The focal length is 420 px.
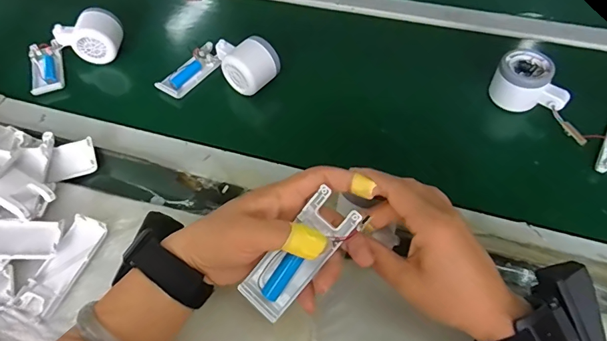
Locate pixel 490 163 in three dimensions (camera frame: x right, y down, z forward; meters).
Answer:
(0.244, -0.009, 0.547)

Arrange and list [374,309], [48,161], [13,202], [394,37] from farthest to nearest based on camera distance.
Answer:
[394,37] > [48,161] > [13,202] > [374,309]

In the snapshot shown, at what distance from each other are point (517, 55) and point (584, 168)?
0.493ft

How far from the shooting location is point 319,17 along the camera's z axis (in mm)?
654

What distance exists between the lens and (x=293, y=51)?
2.137 ft

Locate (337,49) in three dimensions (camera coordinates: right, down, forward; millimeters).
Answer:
(52, -188, 649)

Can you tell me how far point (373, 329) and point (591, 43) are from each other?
0.50m

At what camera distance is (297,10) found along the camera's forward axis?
660 mm

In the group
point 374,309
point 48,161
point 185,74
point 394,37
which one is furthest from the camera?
point 394,37

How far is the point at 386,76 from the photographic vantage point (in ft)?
2.10

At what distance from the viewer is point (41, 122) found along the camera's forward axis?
1.727 feet

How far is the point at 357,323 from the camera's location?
0.37 meters

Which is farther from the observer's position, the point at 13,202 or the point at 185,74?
the point at 185,74

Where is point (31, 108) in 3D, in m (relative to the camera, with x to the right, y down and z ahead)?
(-0.352, -0.080, 0.543)

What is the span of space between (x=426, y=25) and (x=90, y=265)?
1.769 ft

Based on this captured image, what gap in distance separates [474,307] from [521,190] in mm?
286

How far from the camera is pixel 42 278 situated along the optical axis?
0.40 m

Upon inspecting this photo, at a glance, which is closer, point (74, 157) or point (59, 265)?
point (59, 265)

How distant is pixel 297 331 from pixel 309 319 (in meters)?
0.01

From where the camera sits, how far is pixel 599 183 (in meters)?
0.45

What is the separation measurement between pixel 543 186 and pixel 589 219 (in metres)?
0.06

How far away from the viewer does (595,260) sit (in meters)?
0.40

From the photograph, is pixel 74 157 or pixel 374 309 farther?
pixel 74 157
